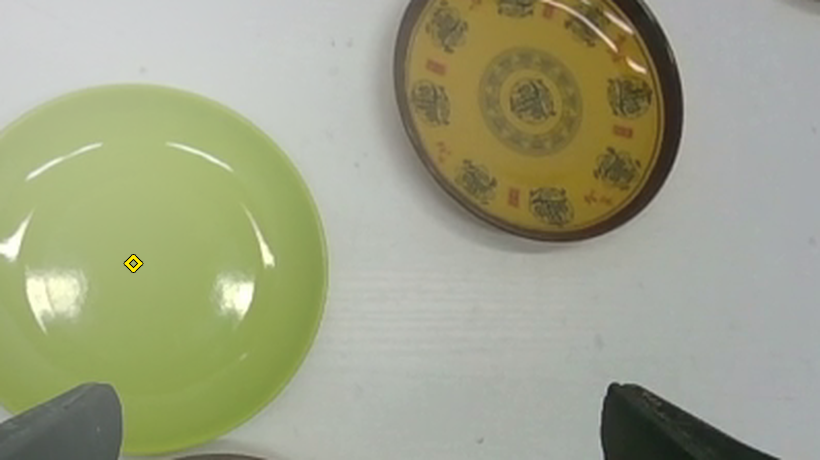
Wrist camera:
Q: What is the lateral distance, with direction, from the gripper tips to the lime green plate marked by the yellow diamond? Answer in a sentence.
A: The left-right offset of the lime green plate marked by the yellow diamond with respect to the end effector is 0.099 metres left.
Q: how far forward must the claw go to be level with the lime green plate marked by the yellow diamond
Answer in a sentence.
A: Ignoring sideways offset, the lime green plate marked by the yellow diamond is ahead of the fingertips along the gripper's pointing direction by 0.143 metres.
